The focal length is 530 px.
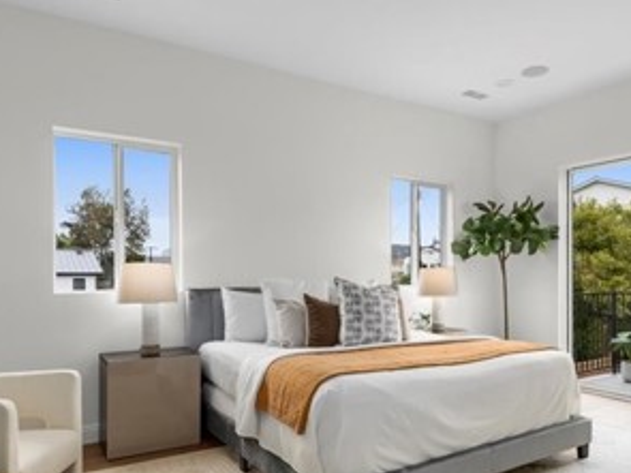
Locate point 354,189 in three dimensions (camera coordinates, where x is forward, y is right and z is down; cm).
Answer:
(514, 40, -43)

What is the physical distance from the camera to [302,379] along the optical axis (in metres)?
2.48

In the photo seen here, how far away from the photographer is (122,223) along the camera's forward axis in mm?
4182

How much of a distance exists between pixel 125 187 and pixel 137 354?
1280 mm

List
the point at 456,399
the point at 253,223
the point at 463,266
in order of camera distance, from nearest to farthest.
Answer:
the point at 456,399 → the point at 253,223 → the point at 463,266

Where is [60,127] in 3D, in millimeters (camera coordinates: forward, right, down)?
(3952, -1742, -729)

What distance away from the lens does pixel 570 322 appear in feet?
17.1

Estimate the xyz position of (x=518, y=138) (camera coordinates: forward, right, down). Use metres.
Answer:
(5.85, 2.29, -1.07)

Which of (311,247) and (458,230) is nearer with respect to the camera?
(311,247)

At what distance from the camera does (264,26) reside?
398 cm

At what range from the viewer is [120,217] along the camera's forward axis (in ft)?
13.7

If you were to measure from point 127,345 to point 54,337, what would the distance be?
491 millimetres

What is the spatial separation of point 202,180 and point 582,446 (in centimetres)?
335

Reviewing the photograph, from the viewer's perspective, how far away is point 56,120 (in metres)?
3.93

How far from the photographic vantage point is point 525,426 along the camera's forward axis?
2811 millimetres

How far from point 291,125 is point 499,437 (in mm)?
3193

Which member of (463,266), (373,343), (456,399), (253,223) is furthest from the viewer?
(463,266)

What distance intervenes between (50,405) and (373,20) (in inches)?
122

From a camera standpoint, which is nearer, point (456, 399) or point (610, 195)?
point (456, 399)

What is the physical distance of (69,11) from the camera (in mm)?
3907

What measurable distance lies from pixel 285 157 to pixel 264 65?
77 centimetres

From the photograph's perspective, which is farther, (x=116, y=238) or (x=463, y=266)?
(x=463, y=266)

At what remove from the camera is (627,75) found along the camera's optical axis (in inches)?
182
